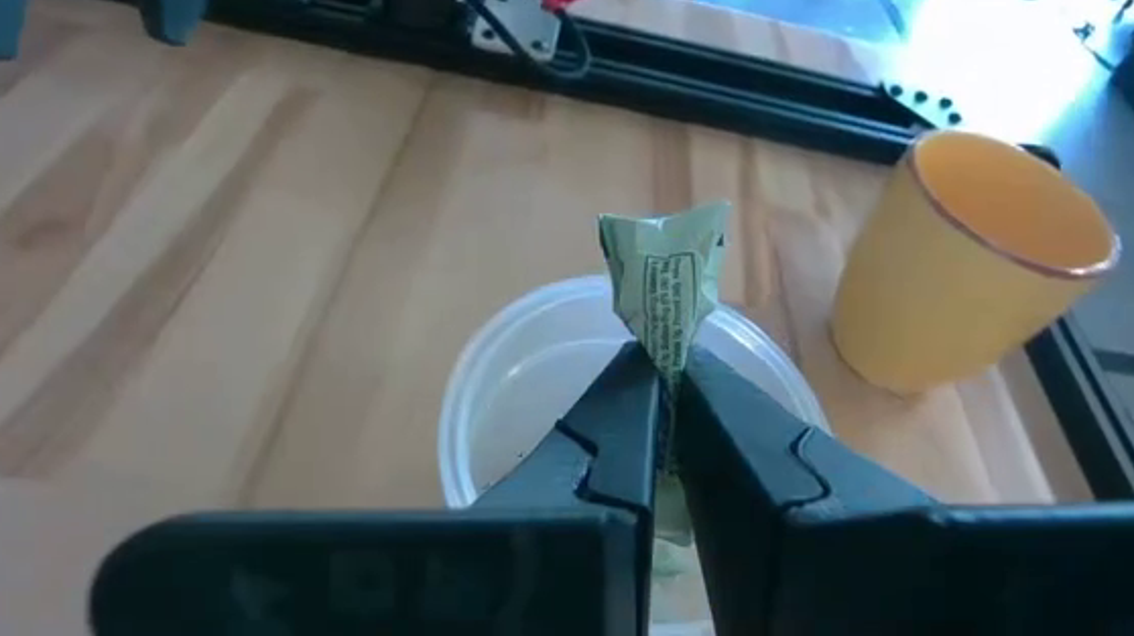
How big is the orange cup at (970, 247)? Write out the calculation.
True size ≈ 12.1 cm
Edges: (852, 366), (1052, 167)
Size in pixels = √((1052 − 852)² + (366 − 167)²) = 282 px
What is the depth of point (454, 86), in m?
0.407
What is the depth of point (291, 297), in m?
0.278
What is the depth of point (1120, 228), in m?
2.095
